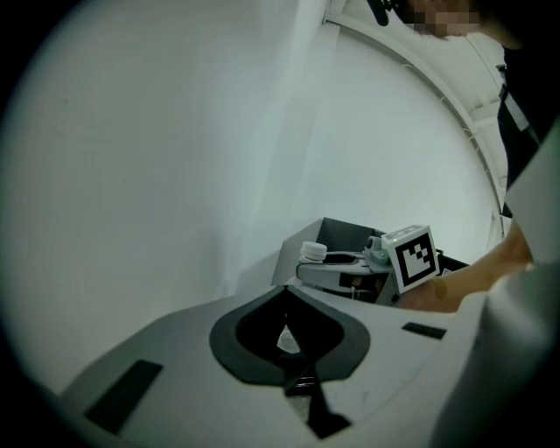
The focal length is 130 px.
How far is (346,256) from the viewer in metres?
0.210

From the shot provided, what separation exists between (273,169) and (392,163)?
73.4cm

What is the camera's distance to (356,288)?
0.498ft

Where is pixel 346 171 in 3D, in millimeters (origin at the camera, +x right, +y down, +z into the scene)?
(333, -262, 631)

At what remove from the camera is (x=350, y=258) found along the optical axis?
203mm

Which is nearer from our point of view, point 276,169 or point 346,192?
point 276,169

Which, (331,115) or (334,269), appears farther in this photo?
(331,115)

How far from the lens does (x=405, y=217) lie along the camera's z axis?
2.268 ft

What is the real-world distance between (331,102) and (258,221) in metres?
0.766

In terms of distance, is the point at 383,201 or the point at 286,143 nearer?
the point at 286,143

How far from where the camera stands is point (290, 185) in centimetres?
56.8

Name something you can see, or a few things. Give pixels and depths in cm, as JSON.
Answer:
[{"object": "open grey box", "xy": [340, 234], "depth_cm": 59.0}]

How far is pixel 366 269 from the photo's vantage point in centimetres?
15.0

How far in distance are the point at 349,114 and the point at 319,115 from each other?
0.191 meters

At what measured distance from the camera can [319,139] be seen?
0.597 m

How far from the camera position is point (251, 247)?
1.907 ft

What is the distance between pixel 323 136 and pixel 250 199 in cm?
49.2

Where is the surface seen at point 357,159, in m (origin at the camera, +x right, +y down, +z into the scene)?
(0.407, -0.338, 0.625)
